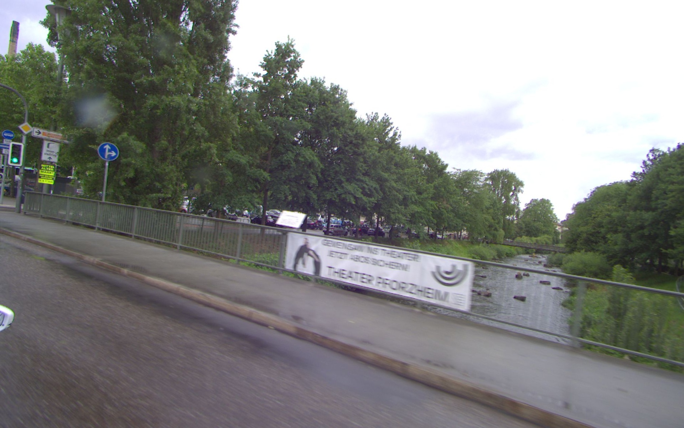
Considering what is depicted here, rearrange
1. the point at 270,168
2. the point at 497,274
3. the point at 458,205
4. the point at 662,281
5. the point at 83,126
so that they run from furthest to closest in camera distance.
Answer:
1. the point at 458,205
2. the point at 662,281
3. the point at 270,168
4. the point at 83,126
5. the point at 497,274

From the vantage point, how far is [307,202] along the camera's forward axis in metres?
33.8

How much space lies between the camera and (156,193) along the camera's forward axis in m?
17.6

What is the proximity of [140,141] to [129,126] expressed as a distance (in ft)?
4.85

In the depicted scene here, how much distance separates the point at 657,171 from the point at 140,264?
164 ft

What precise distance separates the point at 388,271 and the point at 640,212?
42.9m

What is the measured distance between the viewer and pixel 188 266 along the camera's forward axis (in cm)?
793

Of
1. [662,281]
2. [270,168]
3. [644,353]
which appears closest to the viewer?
[644,353]

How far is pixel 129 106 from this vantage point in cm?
1719

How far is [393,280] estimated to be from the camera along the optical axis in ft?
21.2

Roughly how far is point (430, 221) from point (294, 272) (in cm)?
4953

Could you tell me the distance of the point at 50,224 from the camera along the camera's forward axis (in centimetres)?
1310

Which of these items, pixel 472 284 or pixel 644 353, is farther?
pixel 644 353

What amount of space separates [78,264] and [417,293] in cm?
686

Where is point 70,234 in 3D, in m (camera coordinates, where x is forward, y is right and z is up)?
(10.96, -8.52, -0.31)

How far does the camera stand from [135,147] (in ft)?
50.2

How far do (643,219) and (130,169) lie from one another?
4605 centimetres

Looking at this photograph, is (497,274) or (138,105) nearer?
(497,274)

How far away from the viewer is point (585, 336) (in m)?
19.1

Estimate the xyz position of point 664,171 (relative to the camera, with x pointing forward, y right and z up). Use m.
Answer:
(37.79, 34.54, 5.42)

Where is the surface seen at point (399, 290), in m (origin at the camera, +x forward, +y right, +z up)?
(6.45, 1.03, -1.19)

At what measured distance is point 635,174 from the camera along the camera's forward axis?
49.6 metres

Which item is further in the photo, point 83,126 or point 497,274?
point 83,126
